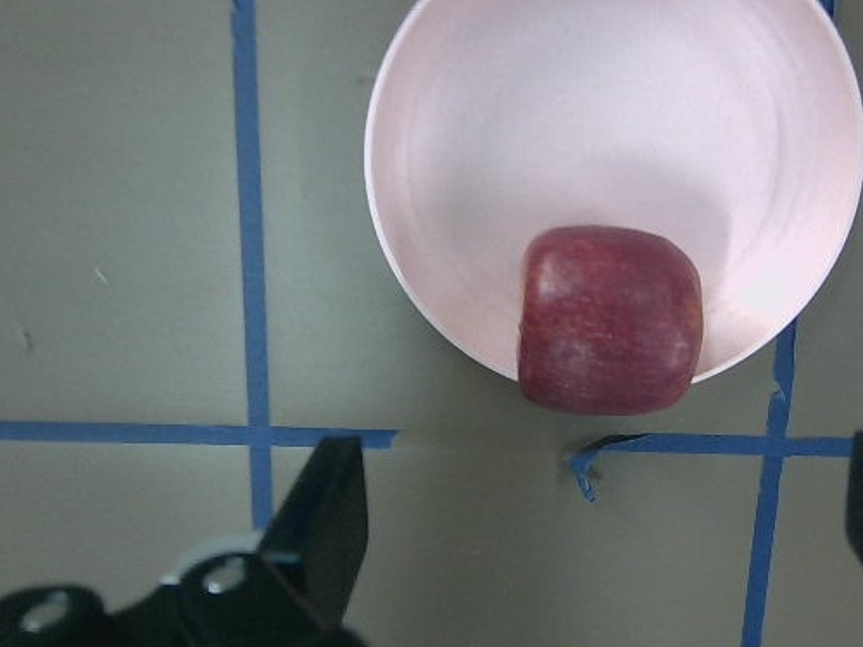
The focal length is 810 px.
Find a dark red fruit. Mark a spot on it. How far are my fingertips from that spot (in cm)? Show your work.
Where the fingertips would meet: pixel (603, 460), depth: about 15.9 cm
Dark red fruit: pixel (613, 309), depth: about 28.0 cm
Ahead = object depth - fingertip depth = 28.0 - 15.9 = 12.1 cm
Right of the fingertips: about 1.2 cm
Down from the fingertips: about -2.3 cm
Distance = sqrt(ahead^2 + right^2 + down^2) = sqrt(12.1^2 + 1.2^2 + (-2.3)^2) = 12.4 cm
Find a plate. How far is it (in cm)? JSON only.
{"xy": [618, 64], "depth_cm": 33.1}
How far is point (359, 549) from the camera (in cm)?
14.1
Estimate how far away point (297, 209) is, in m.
0.348
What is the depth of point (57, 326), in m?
0.359
